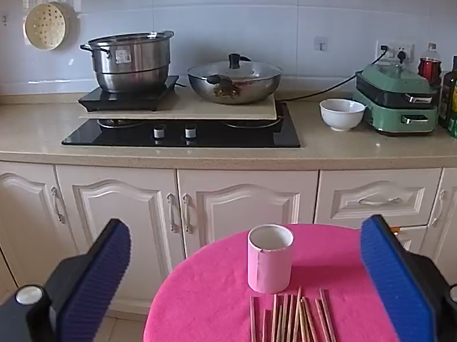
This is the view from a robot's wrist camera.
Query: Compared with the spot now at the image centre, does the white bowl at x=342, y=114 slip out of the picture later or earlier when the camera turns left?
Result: earlier
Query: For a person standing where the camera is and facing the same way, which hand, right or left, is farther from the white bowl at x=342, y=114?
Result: left
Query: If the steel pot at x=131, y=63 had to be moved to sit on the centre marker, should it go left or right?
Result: right
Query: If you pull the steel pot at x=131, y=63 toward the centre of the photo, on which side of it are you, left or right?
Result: right
